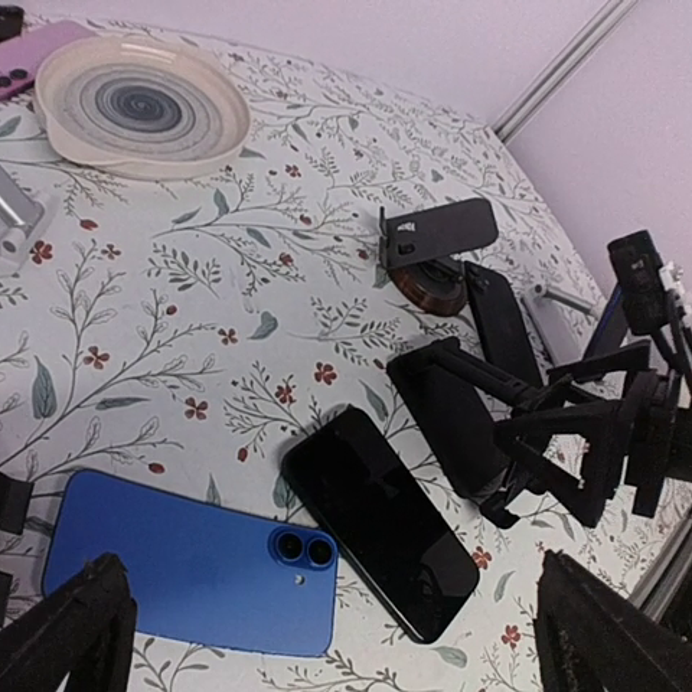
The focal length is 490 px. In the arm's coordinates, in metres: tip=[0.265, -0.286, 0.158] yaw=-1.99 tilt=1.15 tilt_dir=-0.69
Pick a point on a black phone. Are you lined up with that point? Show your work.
Black phone: pixel (382, 519)
Where the gripper would land if lowered vertically: (174, 611)
Gap right in the image ≈ 0.116 m
Gap up in the image ≈ 0.062 m
Image right, in the arm's axes = (cos(yaw), sin(yaw)) = (cos(-1.99), sin(-1.99)) = (-0.407, -0.913)
Image up, in the arm's axes = (-sin(yaw), cos(yaw)) = (0.913, -0.407)
Move = gap right * image right + gap up * image up = 0.116 * (-0.407, -0.913) + 0.062 * (0.913, -0.407) = (0.009, -0.131) m
New position = tip + move = (0.265, -0.286) + (0.009, -0.131) = (0.274, -0.417) m
Length of the move = sqrt(0.009^2 + (-0.131)^2) = 0.131 m
Lined up (within 0.02 m)? 0.131 >= 0.02, so no
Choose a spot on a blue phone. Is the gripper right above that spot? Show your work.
Blue phone: pixel (186, 562)
Where the gripper would land if lowered vertically: (174, 611)
Gap right in the image ≈ 0.004 m
Gap up in the image ≈ 0.024 m
Image right, in the arm's axes = (cos(yaw), sin(yaw)) = (cos(-1.99), sin(-1.99)) = (-0.407, -0.913)
Image up, in the arm's axes = (-sin(yaw), cos(yaw)) = (0.913, -0.407)
Move = gap right * image right + gap up * image up = 0.004 * (-0.407, -0.913) + 0.024 * (0.913, -0.407) = (0.020, -0.013) m
New position = tip + move = (0.265, -0.286) + (0.020, -0.013) = (0.285, -0.299) m
Length of the move = sqrt(0.020^2 + (-0.013)^2) = 0.024 m
Lined up (within 0.02 m)? 0.024 >= 0.02, so no
